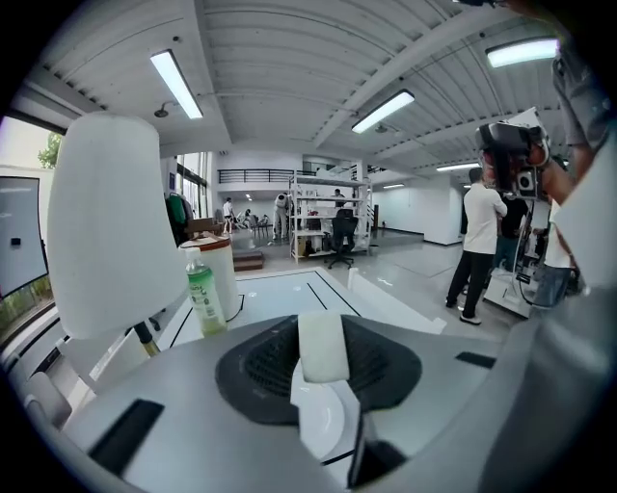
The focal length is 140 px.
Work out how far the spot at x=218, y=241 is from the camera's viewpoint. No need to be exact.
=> approx. 1 foot
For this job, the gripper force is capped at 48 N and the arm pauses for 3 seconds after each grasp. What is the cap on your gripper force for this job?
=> My gripper force is capped at 48 N.
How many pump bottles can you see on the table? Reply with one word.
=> One
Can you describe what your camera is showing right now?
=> A wide fisheye view shows a large workshop-like room with a bottle on a white table up close, a tall shelving unit further back, and several people standing around.
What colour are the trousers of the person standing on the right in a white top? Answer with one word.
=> Black
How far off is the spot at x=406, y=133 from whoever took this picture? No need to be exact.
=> approx. 8 feet
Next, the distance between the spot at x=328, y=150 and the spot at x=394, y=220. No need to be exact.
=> approx. 15 feet
